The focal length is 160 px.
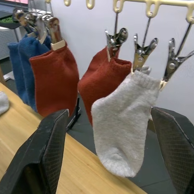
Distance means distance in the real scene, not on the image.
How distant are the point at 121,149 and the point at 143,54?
5.93 inches

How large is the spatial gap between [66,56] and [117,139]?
167mm

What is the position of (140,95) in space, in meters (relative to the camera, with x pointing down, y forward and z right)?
(-0.002, 0.175, 0.048)

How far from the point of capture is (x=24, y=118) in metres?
0.371

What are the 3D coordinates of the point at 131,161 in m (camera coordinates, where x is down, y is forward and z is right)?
(0.097, 0.236, 0.053)

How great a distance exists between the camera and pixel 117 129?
0.224m

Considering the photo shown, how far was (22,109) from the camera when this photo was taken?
0.392m

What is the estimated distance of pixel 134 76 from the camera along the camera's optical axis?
16.7 cm

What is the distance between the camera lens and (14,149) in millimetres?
309

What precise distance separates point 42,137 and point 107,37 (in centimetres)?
15.7

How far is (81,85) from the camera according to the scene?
259 millimetres

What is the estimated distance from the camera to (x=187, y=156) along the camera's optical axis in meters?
0.065

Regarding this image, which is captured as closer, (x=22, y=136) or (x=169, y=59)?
(x=169, y=59)

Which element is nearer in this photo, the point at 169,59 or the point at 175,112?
the point at 175,112

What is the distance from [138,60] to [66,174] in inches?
9.24

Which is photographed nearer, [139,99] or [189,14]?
[189,14]

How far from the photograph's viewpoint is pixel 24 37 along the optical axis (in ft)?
0.896
